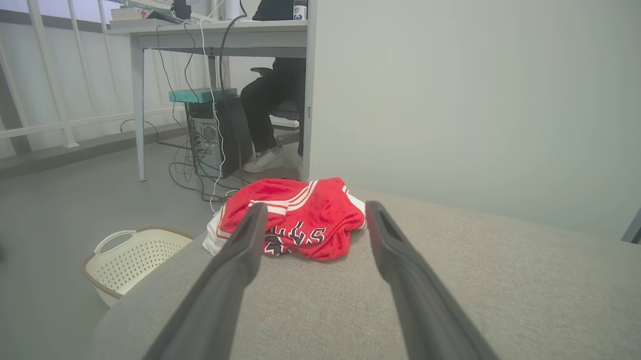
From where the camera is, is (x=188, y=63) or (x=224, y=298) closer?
(x=224, y=298)

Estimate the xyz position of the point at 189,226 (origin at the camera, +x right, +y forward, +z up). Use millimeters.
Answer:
(-600, 1126, -165)

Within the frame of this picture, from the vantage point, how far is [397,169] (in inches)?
31.57

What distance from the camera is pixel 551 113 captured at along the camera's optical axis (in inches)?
23.68

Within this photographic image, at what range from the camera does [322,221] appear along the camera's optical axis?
1.173 ft

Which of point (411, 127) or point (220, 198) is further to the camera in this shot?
point (220, 198)

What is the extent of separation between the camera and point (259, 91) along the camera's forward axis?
154.7cm

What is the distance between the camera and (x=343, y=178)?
2.902 ft

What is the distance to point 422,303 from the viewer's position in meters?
0.06

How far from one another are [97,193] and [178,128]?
1374 mm

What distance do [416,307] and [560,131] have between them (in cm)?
82.9

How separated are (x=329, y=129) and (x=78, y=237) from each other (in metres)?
1.15

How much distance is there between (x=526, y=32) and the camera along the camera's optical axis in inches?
22.18

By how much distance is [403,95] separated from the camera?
713mm

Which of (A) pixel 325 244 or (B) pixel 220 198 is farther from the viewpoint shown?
(B) pixel 220 198

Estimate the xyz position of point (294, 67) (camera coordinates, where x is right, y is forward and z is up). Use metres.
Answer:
(-0.166, 1.606, 0.810)

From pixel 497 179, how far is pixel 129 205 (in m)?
1.62

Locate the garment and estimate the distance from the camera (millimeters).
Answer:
(295,222), 352 millimeters
